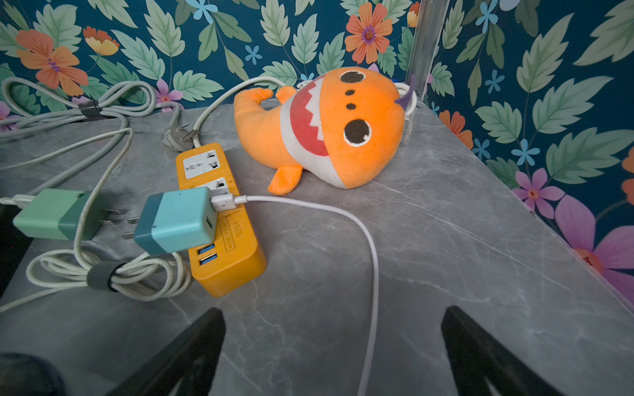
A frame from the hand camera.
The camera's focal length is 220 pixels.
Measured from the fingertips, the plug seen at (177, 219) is 13.0 centimetres away.
